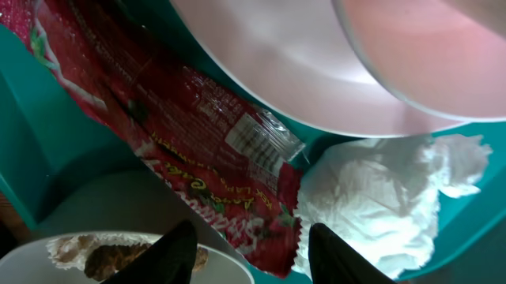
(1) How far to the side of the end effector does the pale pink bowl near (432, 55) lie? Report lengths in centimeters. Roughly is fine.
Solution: 6 cm to the right
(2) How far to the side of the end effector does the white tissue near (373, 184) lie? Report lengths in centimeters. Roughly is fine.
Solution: 5 cm to the right
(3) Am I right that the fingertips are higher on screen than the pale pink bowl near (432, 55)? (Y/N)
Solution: N
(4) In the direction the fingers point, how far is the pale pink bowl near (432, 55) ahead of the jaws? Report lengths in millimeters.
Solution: 18 mm
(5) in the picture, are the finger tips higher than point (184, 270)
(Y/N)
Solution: Y
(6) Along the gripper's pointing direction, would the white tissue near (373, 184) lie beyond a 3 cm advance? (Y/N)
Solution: N
